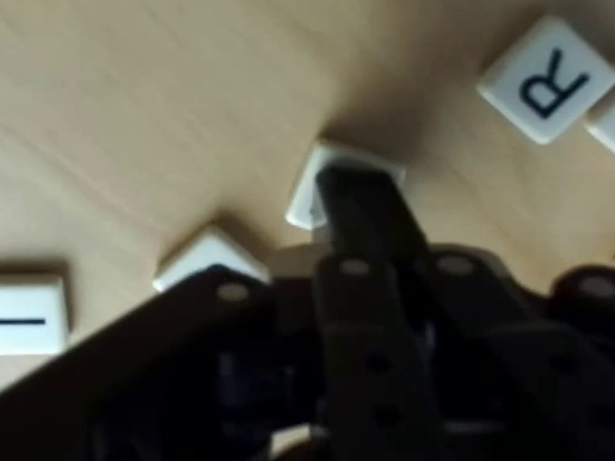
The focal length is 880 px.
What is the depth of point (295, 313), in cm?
12.5
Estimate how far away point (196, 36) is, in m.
0.160
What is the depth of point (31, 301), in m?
0.181
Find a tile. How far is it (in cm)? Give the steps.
Pixel: (548, 79)
Endpoints: (509, 118), (586, 42)
Span in the image = sqrt((586 - 509)^2 + (118 - 42)^2) = 108 px
Physical span ≈ 1.9 cm
Depth = focal length * physical span / span in the image = 880 * 1.9 / 108 = 15.5 cm
